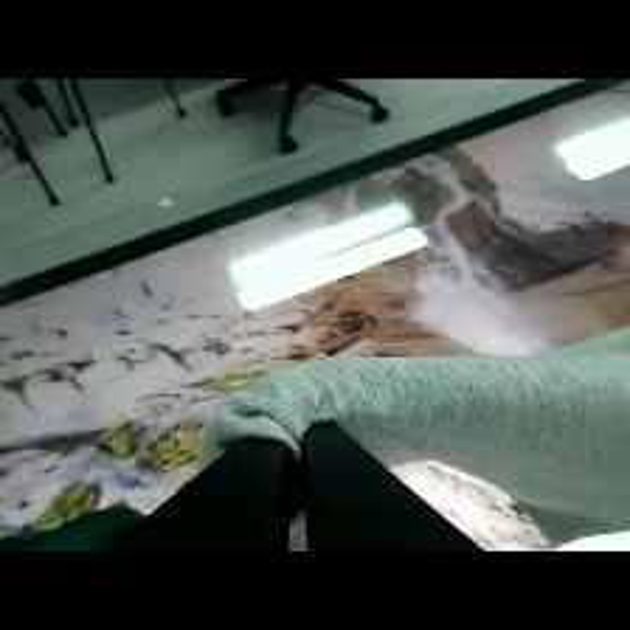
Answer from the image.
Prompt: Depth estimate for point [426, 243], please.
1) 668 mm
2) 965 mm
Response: 2

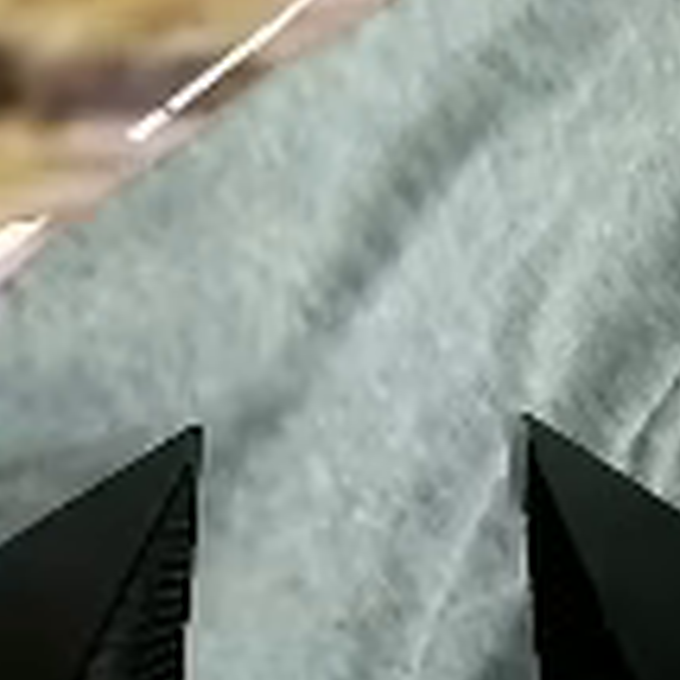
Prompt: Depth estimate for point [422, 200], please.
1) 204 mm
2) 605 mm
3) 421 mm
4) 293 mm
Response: 1

